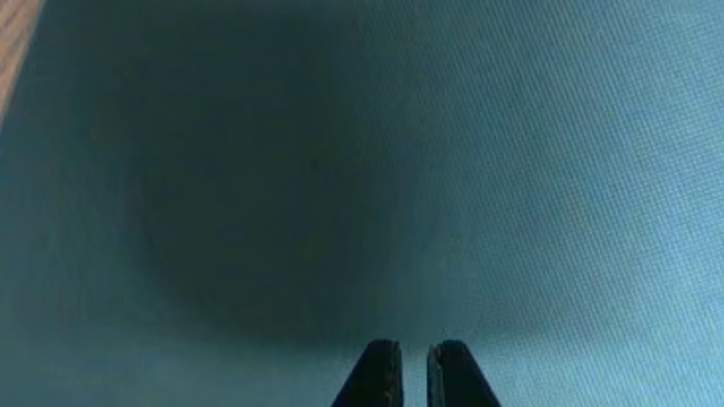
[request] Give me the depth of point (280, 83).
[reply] 13.4 centimeters
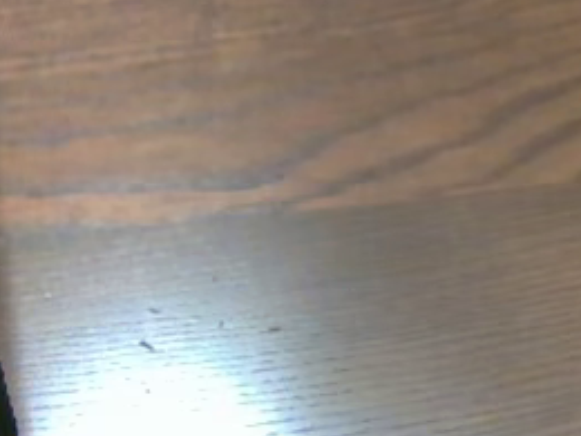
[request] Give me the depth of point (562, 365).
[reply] 35.5 centimeters
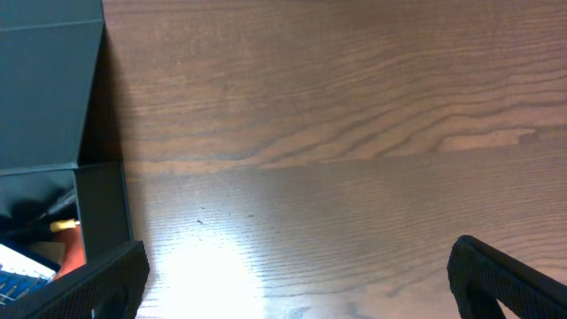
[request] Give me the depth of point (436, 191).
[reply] 35.4 centimeters
